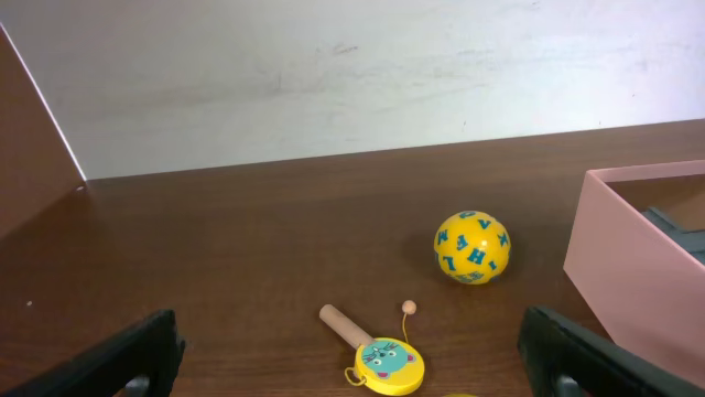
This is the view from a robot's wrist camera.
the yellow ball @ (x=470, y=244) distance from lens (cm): 31.4
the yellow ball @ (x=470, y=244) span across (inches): 2.6
